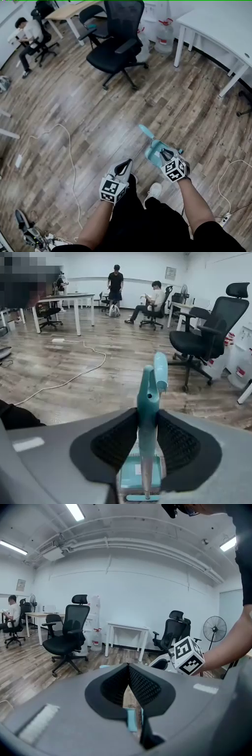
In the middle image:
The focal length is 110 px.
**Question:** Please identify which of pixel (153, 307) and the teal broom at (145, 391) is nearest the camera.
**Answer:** The teal broom at (145, 391).

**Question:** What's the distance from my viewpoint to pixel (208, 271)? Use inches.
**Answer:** Roughly 57 in.

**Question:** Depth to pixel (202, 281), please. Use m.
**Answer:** Roughly 1.82 m.

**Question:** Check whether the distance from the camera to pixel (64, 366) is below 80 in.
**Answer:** Yes.

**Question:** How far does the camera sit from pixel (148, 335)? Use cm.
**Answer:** Roughly 215 cm.

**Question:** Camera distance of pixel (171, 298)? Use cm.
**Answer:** Roughly 339 cm.

